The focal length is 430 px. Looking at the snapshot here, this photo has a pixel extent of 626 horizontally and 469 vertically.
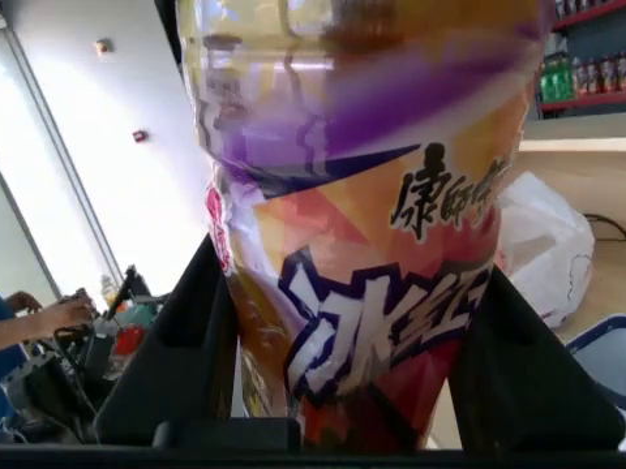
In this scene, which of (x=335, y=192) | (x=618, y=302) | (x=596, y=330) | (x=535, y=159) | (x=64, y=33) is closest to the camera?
(x=335, y=192)

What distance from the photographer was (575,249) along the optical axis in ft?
1.707

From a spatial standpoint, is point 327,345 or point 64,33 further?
point 64,33

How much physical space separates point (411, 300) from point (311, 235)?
21mm

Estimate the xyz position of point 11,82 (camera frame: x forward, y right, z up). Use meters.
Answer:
(2.981, -2.156, 1.087)

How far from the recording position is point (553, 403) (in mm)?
67

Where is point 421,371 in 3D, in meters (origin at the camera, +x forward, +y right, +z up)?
(0.084, 0.021, -0.027)

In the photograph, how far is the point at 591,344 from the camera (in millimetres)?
372

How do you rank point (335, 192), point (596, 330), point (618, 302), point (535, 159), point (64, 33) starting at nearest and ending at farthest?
point (335, 192) → point (596, 330) → point (618, 302) → point (535, 159) → point (64, 33)

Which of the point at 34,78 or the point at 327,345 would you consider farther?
the point at 34,78

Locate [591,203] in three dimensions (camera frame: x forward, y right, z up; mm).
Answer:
(749, 485, 53)

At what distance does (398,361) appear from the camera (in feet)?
0.261

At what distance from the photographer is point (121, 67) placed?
3.110 meters

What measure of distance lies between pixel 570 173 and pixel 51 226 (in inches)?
139.09

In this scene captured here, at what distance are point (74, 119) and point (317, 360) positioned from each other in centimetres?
365.5

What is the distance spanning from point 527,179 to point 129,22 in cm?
326.8

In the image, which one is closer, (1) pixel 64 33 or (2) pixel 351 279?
(2) pixel 351 279

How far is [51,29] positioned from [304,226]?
12.258ft

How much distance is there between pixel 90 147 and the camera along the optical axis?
321.7 centimetres

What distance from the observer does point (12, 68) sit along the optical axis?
2966 millimetres

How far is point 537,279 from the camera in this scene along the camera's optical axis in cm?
50.0

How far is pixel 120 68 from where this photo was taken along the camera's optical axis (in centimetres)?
311.3
